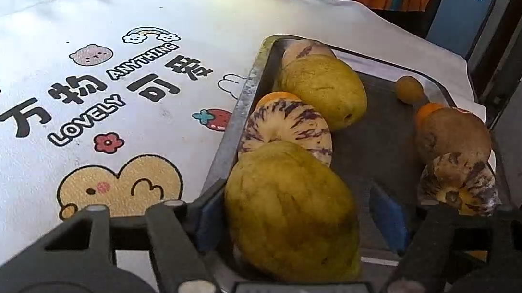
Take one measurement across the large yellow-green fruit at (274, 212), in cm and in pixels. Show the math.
Actual size ≈ 4.6 cm
Endpoints: (227, 215), (355, 209)
Size in pixels = √((355 - 227)² + (215 - 209)²) = 128 px
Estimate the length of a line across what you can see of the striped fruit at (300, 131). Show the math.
Actual size ≈ 4.3 cm
Endpoints: (245, 126), (330, 134)
Size in pixels = √((330 - 245)² + (134 - 126)²) = 85 px
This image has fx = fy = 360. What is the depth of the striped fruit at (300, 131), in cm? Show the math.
Distance = focal length · actual size / size in pixels = 360 · 4.3 / 85 = 18.2 cm
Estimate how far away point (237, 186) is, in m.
0.123
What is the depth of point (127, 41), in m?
0.293
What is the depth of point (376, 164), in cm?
24.9
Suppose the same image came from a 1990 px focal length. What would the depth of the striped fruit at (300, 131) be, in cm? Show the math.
Distance = focal length · actual size / size in pixels = 1990 · 4.3 / 85 = 100.7 cm
